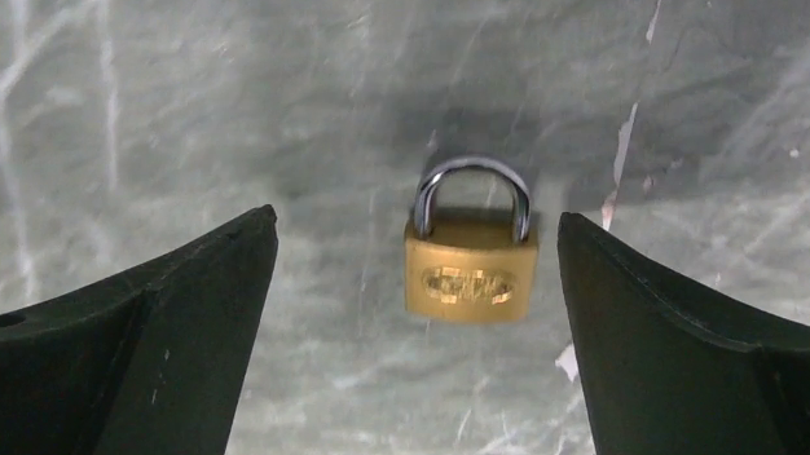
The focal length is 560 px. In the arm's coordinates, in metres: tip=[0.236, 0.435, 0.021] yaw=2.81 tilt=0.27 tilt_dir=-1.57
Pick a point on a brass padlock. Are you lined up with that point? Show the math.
Brass padlock: at (469, 253)
Where the gripper would land: (417, 204)
Offset right in the picture ≈ 0.015 m
Offset up in the picture ≈ -0.010 m
Picture right, in the arm's axes = (cos(yaw), sin(yaw)) = (cos(2.81), sin(2.81)) = (-0.946, 0.326)
Picture up, in the arm's axes = (-sin(yaw), cos(yaw)) = (-0.326, -0.946)
Move = offset right × picture right + offset up × picture up = 0.015 × (-0.946, 0.326) + (-0.010) × (-0.326, -0.946) = (-0.011, 0.014) m
New position = tip + move = (0.236, 0.435) + (-0.011, 0.014) = (0.225, 0.449) m
Distance to move = √((-0.011)² + 0.014²) = 0.018 m
Lined up (within 0.02 m)? 0.018 < 0.02, so yes
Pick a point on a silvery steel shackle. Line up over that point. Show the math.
Silvery steel shackle: at (465, 163)
Where the gripper would land: (417, 204)
Offset right in the picture ≈ 0.013 m
Offset up in the picture ≈ 0.013 m
Picture right, in the arm's axes = (cos(yaw), sin(yaw)) = (cos(2.81), sin(2.81)) = (-0.946, 0.326)
Picture up, in the arm's axes = (-sin(yaw), cos(yaw)) = (-0.326, -0.946)
Move = offset right × picture right + offset up × picture up = 0.013 × (-0.946, 0.326) + 0.013 × (-0.326, -0.946) = (-0.017, -0.008) m
New position = tip + move = (0.236, 0.435) + (-0.017, -0.008) = (0.219, 0.427) m
Distance to move = √((-0.017)² + (-0.008)²) = 0.019 m
Lined up already (within 0.02 m)? 0.019 < 0.02, so yes
